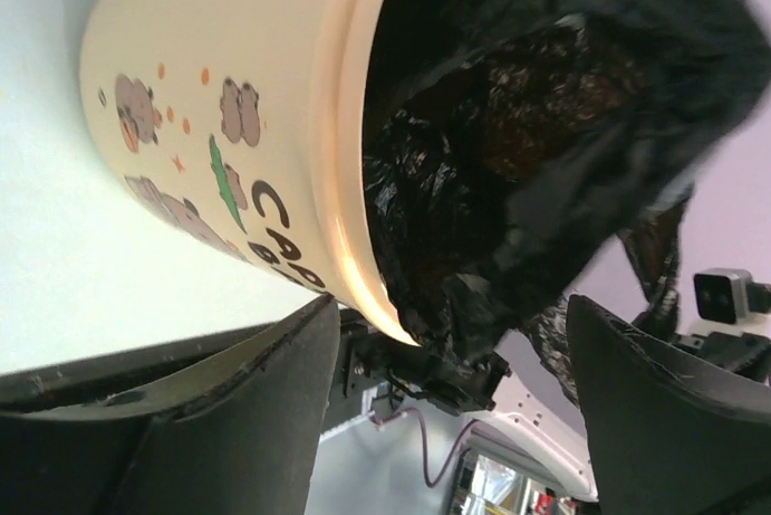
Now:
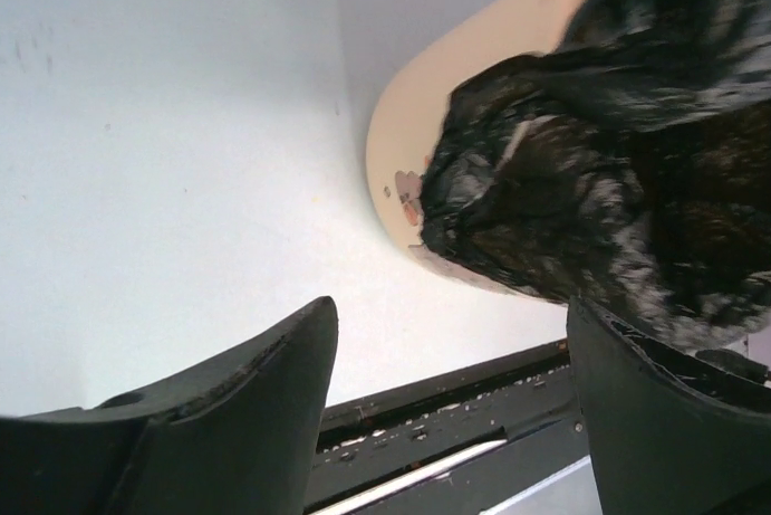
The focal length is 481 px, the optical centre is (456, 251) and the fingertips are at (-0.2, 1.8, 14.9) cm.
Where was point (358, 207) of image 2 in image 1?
[63, 115]
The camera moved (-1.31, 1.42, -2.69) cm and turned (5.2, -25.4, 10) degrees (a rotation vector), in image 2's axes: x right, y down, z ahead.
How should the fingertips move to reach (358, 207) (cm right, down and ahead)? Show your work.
Same point in image 1: (63, 115)
Lens distortion: small, but the parallax is too slight for a reliable depth
Estimated depth ~ 39.3 cm
Right of the camera = (x - centre x) * depth / focal length = (358 - 456) * 39.3 / 481 = -8.0 cm
Down from the camera = (y - centre y) * depth / focal length = (207 - 251) * 39.3 / 481 = -3.6 cm
Offset = (right, down, depth) - fingertips = (-8.0, -3.6, 39.3) - (-0.2, 1.8, 14.9) = (-7.8, -5.4, 24.4) cm
Between the fingers? no
